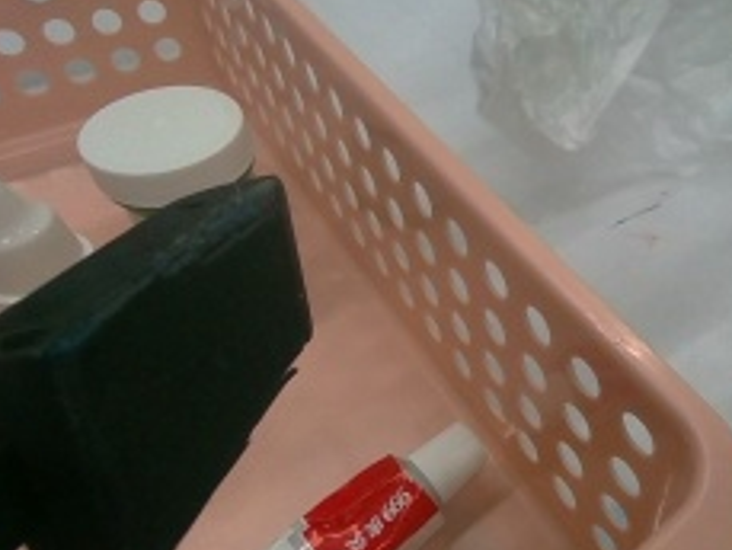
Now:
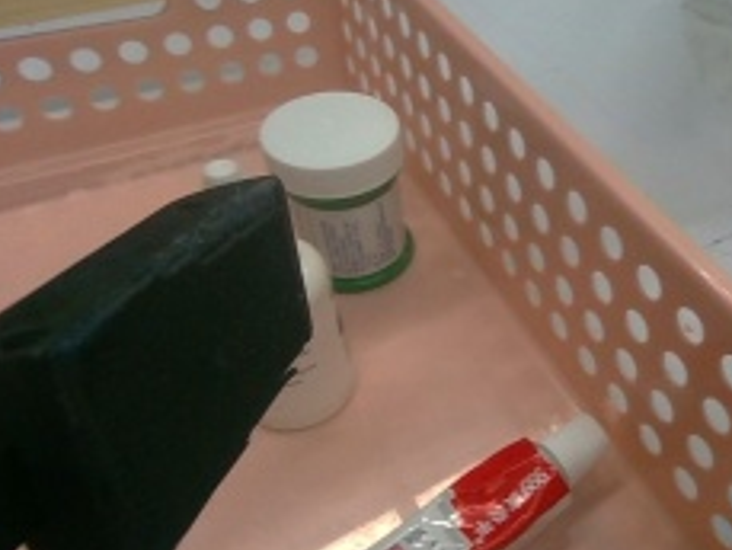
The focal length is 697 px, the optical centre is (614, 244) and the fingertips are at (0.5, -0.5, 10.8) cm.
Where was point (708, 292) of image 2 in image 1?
[547, 291]
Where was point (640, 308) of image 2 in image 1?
[494, 307]
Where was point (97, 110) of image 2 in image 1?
out of view
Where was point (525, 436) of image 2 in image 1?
[392, 452]
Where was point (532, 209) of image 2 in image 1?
[388, 204]
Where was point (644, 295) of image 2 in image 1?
[494, 293]
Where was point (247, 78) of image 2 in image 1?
[101, 76]
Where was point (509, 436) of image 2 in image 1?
[377, 452]
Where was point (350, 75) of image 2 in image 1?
[218, 67]
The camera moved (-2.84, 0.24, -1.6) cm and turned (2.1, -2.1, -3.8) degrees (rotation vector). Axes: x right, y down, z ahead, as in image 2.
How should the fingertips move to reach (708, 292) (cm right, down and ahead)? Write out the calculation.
Same point in image 1: (547, 291)
Lens distortion: small
Without the rotation = (547, 291) rotated by (-2.1, 2.1, 3.8) degrees = (569, 313)
Disparity in x = 569 - 708 = -139 px
Pixels from centre = 569 - 614 = -45 px
Depth = (focal length * move right - pixels from centre * move ahead) / disparity = (697 * (-2.84) - (-45) * (-1.6)) / (-139) = (-1979.48 - 72) / (-139) = -2051.48 / (-139) = 14.8 cm
Right of the camera = (x - centre x) * depth / focal length = (708 - 614) * 14.8 / 697 = 2.0 cm
Down from the camera = (y - centre y) * depth / focal length = (292 - 244) * 14.8 / 697 = 1.0 cm
From the fingertips = (right, down, depth) - fingertips = (2.0, 1.0, 14.8) - (0.5, -0.5, 10.8) = (1.5, 1.5, 4.0) cm
If I closed now, would that point be between the fingertips? no
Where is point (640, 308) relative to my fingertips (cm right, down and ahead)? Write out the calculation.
Same point in image 1: (494, 307)
Lens distortion: small
Without the rotation = (494, 307) rotated by (-2.1, 2.1, 3.8) degrees = (515, 325)
Disparity in x = 515 - 640 = -125 px
Pixels from centre = 515 - 614 = -99 px
Depth = (focal length * move right - pixels from centre * move ahead) / disparity = (697 * (-2.84) - (-99) * (-1.6)) / (-125) = (-1979.48 - 158.4) / (-125) = -2137.88 / (-125) = 17.1 cm
Right of the camera = (x - centre x) * depth / focal length = (640 - 614) * 17.1 / 697 = 0.6 cm
Down from the camera = (y - centre y) * depth / focal length = (308 - 244) * 17.1 / 697 = 1.6 cm
From the fingertips = (right, down, depth) - fingertips = (0.6, 1.6, 17.1) - (0.5, -0.5, 10.8) = (0.1, 2.1, 6.3) cm
If I closed now, would that point be between the fingertips? no
